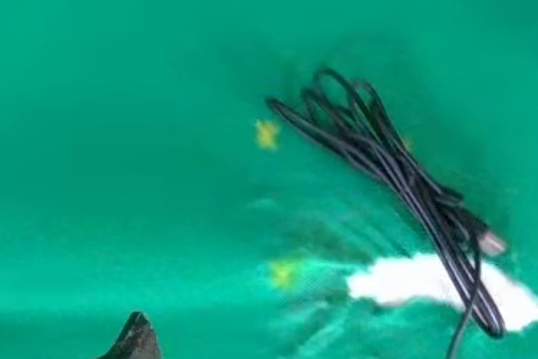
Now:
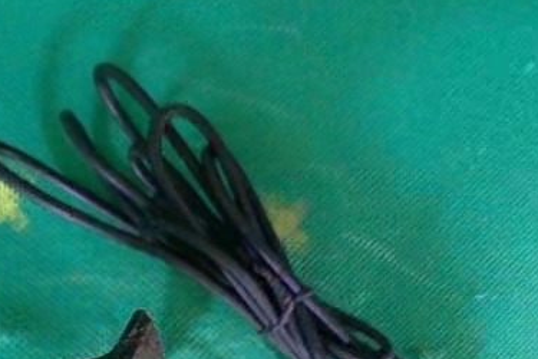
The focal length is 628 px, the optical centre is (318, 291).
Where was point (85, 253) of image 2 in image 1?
[303, 161]
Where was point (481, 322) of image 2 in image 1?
[510, 204]
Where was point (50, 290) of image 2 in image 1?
[286, 180]
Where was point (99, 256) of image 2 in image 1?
[310, 163]
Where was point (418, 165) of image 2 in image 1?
[469, 120]
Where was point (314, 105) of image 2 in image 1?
[414, 90]
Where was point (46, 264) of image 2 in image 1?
[284, 167]
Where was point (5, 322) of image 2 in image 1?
[263, 195]
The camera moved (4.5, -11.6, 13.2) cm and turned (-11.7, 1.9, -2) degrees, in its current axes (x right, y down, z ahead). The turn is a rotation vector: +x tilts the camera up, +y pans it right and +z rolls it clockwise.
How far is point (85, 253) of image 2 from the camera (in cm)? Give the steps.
Match in image 1: (303, 161)
Lens distortion: small
Without the rotation = (303, 161) rotated by (11.7, -1.9, 2) degrees = (288, 18)
Disparity in y = 18 − 253 = -235 px
Pixels from centre = 18 − 291 = -273 px
Depth = (focal length × move down − pixels from centre × move ahead) ÷ disparity = (628 × (-11.6) − (-273) × 13.2) ÷ (-235) = (-7284.8 − (-3603.6)) ÷ (-235) = -3681.2 ÷ (-235) = 15.7 cm
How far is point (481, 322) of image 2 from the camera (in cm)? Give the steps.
Match in image 1: (510, 204)
Lens distortion: small
Without the rotation = (510, 204) rotated by (11.7, -1.9, 2) degrees = (502, 76)
Disparity in y = 76 − 322 = -246 px
Pixels from centre = 76 − 291 = -215 px
Depth = (focal length × move down − pixels from centre × move ahead) ÷ disparity = (628 × (-11.6) − (-215) × 13.2) ÷ (-246) = (-7284.8 − (-2838)) ÷ (-246) = -4446.8 ÷ (-246) = 18.1 cm
